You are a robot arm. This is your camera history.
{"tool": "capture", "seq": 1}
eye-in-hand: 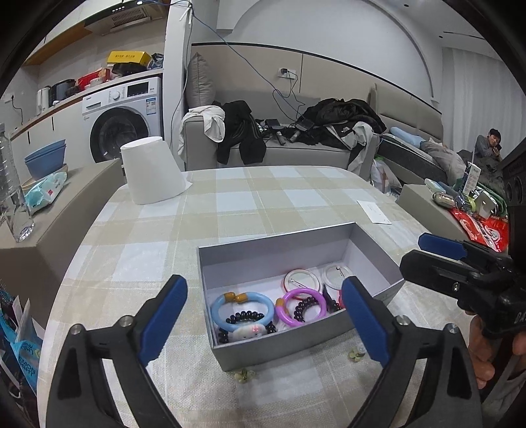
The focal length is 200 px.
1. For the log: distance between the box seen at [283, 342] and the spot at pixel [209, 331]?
Roughly 0.053 metres in a straight line.
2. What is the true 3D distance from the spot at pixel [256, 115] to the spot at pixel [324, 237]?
They're about 1.580 metres apart.
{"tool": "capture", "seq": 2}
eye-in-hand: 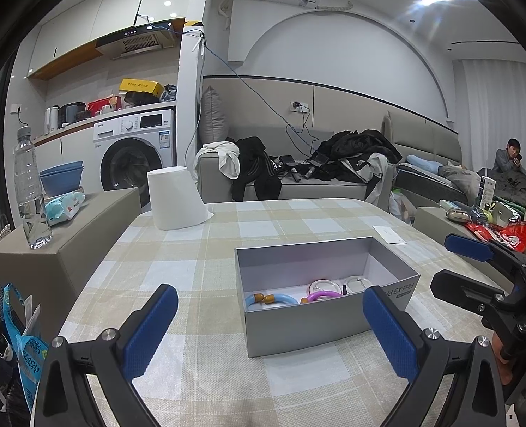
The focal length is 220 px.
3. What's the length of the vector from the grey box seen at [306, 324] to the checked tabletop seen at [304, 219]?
It comes to 0.346 metres.
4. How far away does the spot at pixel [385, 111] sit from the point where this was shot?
The spot at pixel [385, 111] sits about 1.941 metres away.
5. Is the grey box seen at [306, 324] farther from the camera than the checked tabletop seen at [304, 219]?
Nope
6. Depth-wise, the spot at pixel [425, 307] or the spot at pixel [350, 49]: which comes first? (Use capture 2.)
It looks like the spot at pixel [425, 307] is nearer.
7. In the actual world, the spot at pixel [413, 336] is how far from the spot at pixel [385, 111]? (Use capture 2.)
Approximately 2.582 metres.
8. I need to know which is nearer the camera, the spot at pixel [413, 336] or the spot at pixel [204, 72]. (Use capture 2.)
The spot at pixel [413, 336].
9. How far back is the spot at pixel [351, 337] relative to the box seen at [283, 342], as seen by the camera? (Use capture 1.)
It's 0.041 metres farther away.
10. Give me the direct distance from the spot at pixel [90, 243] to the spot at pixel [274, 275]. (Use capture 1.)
About 0.302 metres apart.
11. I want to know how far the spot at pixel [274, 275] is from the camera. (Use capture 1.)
It's roughly 0.229 metres from the lens.
